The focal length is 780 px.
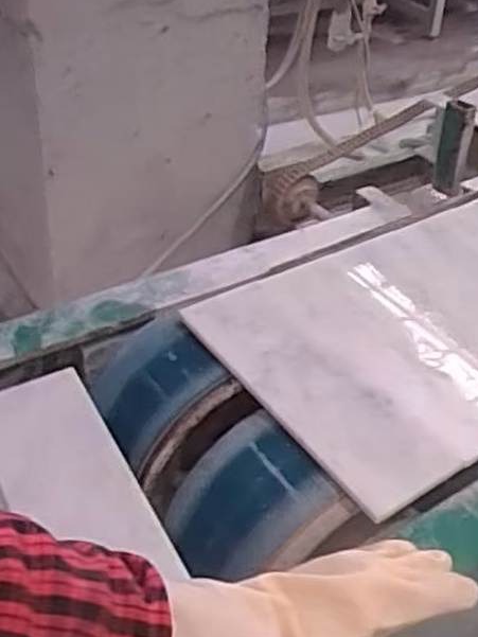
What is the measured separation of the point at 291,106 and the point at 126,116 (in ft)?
4.398

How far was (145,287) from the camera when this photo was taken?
0.881m

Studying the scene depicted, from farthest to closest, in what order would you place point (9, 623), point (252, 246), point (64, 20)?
point (64, 20)
point (252, 246)
point (9, 623)

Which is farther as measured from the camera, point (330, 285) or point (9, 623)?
point (330, 285)

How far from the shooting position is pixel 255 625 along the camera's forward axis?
1.650 feet

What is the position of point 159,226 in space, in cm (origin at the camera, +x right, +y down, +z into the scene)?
(-18.6, -21.8, 184.9)

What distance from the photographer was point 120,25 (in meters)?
1.471

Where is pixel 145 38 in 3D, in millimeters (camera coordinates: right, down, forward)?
(-183, -552, 1526)

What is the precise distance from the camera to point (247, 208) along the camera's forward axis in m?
1.899

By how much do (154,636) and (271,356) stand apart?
0.363 metres

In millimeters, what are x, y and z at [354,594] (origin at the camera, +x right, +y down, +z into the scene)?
(78, 185, 537)

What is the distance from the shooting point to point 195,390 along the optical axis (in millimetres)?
760

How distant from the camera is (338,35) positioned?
2.441m

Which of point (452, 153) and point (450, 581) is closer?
point (450, 581)

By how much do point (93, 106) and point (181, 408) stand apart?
0.999 metres

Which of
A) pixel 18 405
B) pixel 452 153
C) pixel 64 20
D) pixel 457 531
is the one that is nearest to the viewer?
pixel 457 531

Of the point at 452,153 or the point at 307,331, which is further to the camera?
the point at 452,153

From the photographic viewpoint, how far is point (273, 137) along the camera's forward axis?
2893 mm

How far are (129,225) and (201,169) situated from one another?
21.2cm

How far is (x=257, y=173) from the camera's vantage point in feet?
6.140

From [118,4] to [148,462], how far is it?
1.045 m

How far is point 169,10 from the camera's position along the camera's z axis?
156.1 centimetres

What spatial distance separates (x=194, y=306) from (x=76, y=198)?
39.02 inches
